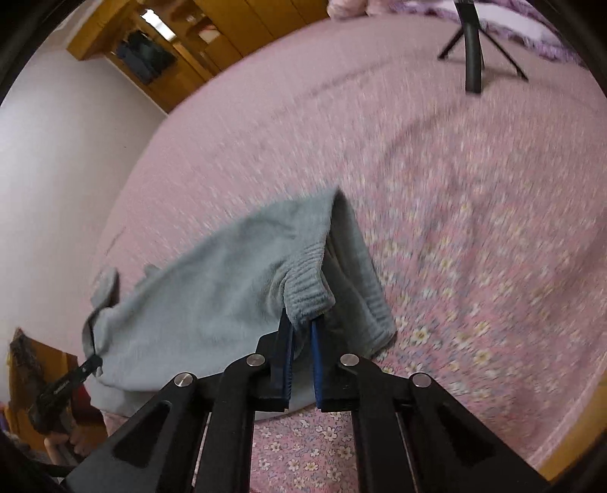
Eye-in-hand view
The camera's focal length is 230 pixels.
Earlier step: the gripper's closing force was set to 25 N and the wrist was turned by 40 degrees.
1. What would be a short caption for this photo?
Gripper handling a grey garment on a bed
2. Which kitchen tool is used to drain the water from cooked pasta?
A colander
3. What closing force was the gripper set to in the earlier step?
25 N
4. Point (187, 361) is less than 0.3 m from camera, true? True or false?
True.
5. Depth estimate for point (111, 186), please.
Roughly 1.464 m.
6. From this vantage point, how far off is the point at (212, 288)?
Roughly 0.187 m.
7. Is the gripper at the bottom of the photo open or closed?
It is nearly closed, with its fingertips close together at the cloth.
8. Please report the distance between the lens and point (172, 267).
Roughly 0.216 m.
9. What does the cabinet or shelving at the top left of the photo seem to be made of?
It seems to be made of wood.
